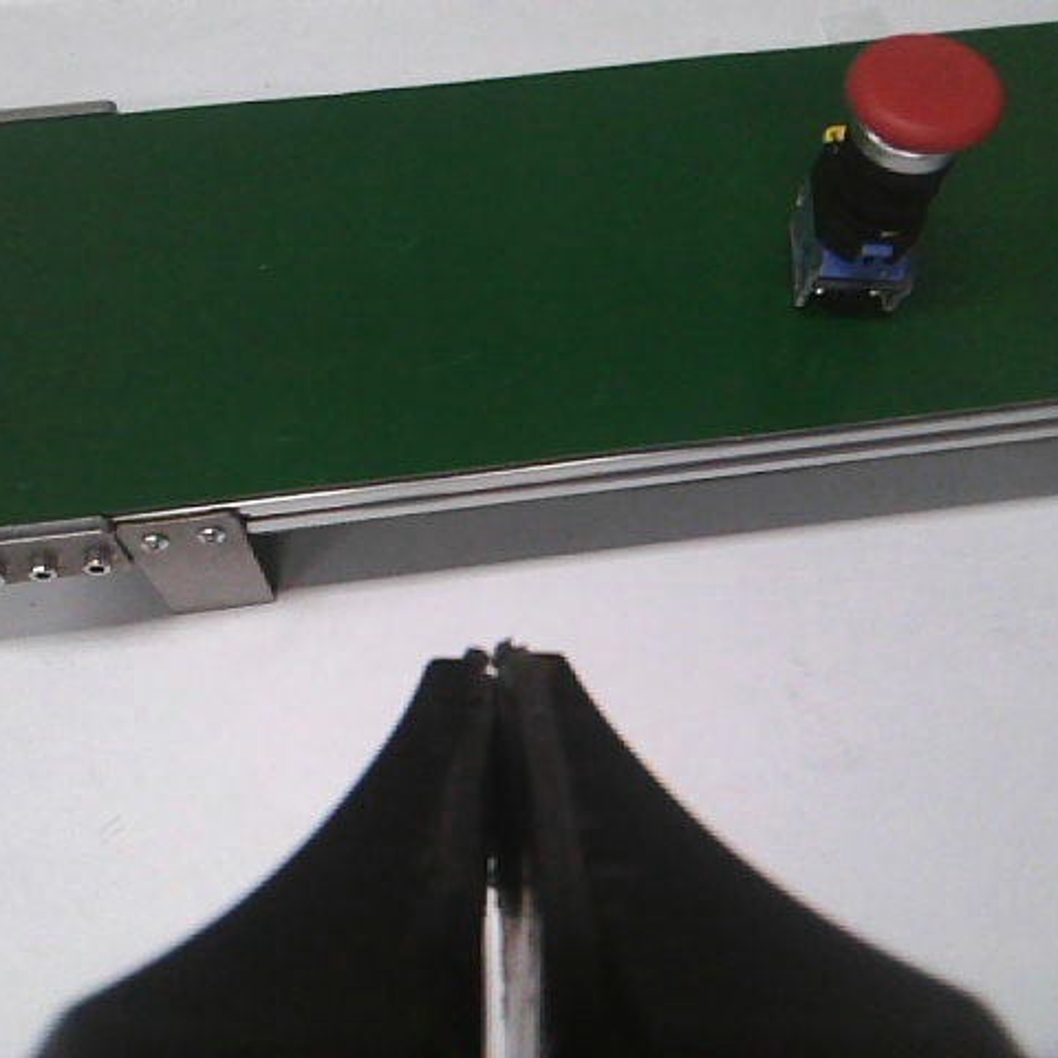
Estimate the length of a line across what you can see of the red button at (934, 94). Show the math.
True size ≈ 3.8 cm
Edge pixels: (847, 94), (1003, 94)
Size in the image = 1003 - 847 = 156 px
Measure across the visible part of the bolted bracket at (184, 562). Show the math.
True size ≈ 3.5 cm
Edge pixels: (136, 567), (257, 556)
Size in the image = √((257 - 136)² + (567 - 556)²) = 121 px
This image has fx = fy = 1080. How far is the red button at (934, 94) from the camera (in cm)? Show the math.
Depth = focal length × true size / size in the image = 1080 × 3.8 / 156 = 26.3 cm
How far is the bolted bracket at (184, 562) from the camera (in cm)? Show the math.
Depth = focal length × true size / size in the image = 1080 × 3.5 / 121 = 31.2 cm
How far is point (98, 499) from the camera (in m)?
0.300
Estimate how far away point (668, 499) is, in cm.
38.0
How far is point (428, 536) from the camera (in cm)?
37.3
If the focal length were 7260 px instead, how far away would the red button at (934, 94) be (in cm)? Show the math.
Depth = focal length × true size / size in the image = 7260 × 3.8 / 156 = 176.8 cm
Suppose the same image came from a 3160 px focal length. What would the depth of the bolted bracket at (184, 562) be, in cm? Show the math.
Depth = focal length × true size / size in the image = 3160 × 3.5 / 121 = 91.4 cm
